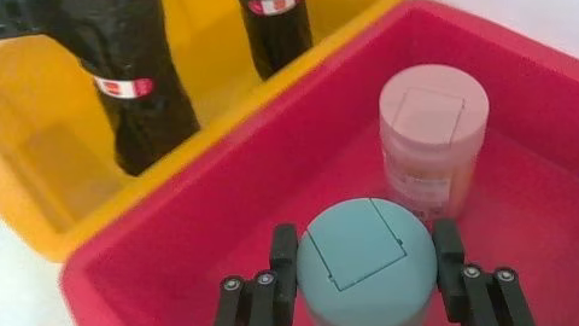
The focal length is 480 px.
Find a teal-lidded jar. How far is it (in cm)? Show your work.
Pixel: (363, 280)
Edge pixels: (297, 267), (437, 267)
Size in the image = 437 - 297 = 140 px
Actual size ≈ 4.5 cm
Depth = focal length * actual size / size in the image = 480 * 4.5 / 140 = 15.4 cm
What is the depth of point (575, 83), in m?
0.24
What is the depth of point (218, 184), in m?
0.23
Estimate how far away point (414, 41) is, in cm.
29.6
